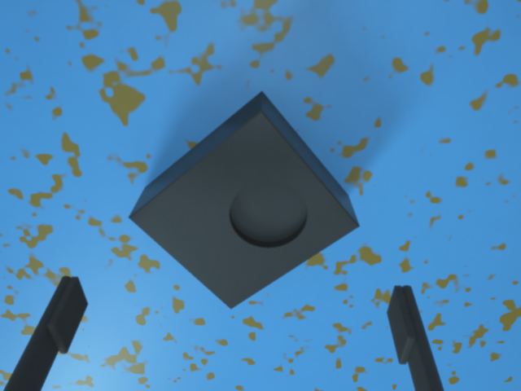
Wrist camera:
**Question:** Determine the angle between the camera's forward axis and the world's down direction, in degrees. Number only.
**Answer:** 28

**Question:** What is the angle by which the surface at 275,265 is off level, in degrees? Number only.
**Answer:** 0

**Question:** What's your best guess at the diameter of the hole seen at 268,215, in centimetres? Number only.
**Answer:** 3

